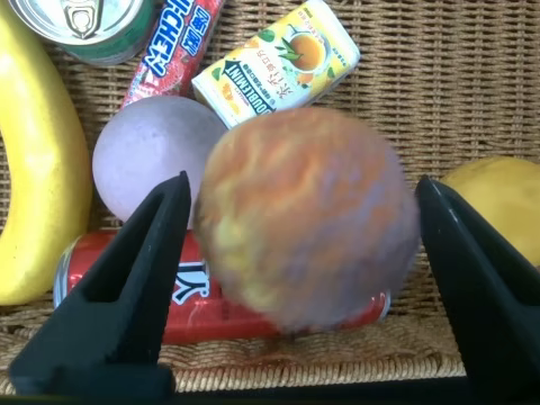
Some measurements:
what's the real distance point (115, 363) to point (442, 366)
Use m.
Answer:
0.155 metres
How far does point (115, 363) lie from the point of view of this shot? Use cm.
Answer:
6.6 centimetres
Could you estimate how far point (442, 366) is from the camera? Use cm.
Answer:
16.7 centimetres
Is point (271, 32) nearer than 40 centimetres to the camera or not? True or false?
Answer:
true
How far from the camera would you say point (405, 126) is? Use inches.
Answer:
9.2 inches
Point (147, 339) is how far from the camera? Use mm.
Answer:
86 millimetres
